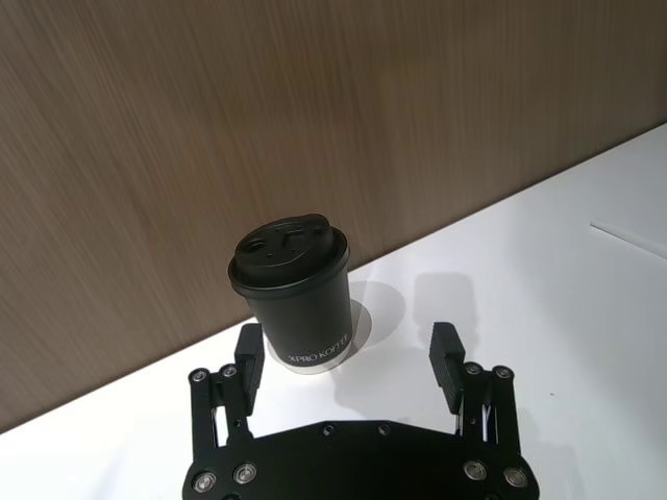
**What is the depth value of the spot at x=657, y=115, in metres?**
~0.580m.

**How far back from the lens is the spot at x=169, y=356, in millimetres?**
~379mm.

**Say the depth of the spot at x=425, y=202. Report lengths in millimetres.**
~453mm.

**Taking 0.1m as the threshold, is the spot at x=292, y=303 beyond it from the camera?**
Yes.

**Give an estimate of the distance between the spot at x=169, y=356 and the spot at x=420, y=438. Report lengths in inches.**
~12.5in.

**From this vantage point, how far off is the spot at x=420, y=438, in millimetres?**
~120mm.

